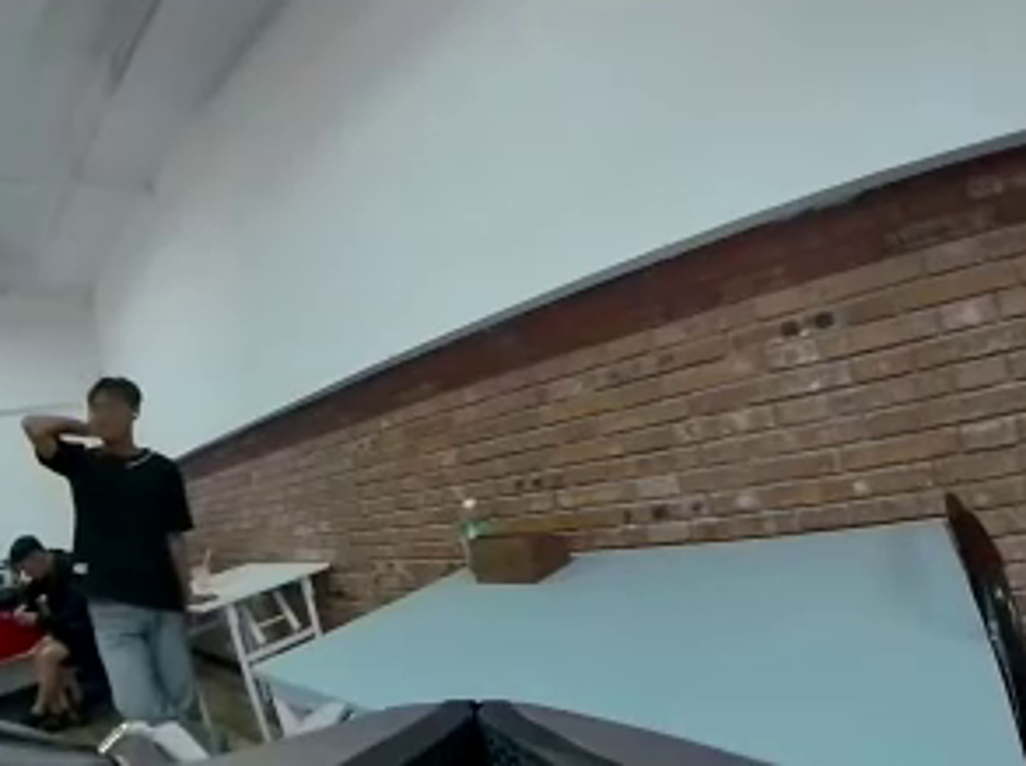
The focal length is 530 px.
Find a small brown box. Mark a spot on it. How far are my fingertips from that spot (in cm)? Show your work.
Where the fingertips would meet: at (444, 696), depth ≈ 10.7 cm
Small brown box: at (505, 554), depth ≈ 120.3 cm
Ahead = object depth - fingertip depth = 120.3 - 10.7 = 109.6 cm
Right of the fingertips ≈ 7.3 cm
Down from the fingertips ≈ 19.2 cm
Straight-line distance = √(ahead² + right² + down²) = √(109.6² + 7.3² + 19.2²) = 111.5 cm
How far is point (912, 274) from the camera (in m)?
0.81
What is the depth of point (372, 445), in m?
1.84
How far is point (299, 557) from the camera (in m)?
2.27
